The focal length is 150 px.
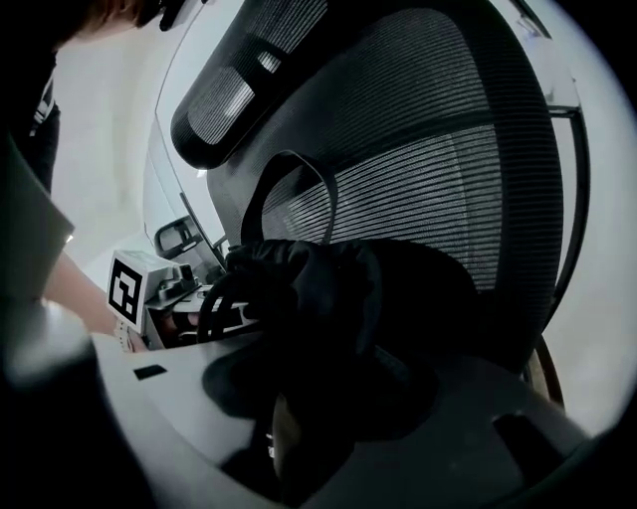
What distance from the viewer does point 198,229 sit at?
625mm

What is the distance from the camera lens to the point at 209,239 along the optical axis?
2.089ft

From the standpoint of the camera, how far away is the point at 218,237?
0.58 metres

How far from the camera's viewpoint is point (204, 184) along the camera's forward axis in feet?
1.50

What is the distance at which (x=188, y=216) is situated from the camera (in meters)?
0.72
